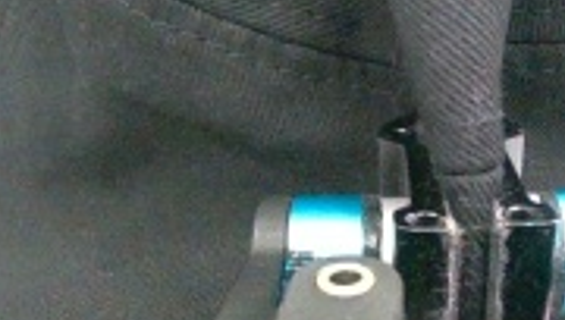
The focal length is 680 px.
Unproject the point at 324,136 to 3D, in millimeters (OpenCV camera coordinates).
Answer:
(8, -4, 126)

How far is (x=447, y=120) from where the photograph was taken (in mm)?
86

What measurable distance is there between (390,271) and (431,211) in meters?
0.015

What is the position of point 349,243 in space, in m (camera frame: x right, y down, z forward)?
(0.009, 0.010, 0.086)

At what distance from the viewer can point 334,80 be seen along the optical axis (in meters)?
0.120

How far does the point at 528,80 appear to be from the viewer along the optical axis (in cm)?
13.0

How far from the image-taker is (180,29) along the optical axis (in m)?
0.115

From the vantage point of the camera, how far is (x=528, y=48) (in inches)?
4.95

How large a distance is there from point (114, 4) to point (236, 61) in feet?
0.072

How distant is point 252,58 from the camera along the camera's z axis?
11.7cm

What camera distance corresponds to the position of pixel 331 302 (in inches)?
2.76

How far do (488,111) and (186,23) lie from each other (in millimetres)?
53

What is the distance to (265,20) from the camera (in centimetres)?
11.5

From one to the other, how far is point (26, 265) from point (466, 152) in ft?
0.346

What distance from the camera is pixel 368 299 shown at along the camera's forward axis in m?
0.070

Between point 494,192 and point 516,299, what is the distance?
0.014m

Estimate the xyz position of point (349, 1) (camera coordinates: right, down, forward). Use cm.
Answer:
(1.2, -2.7, 11.6)
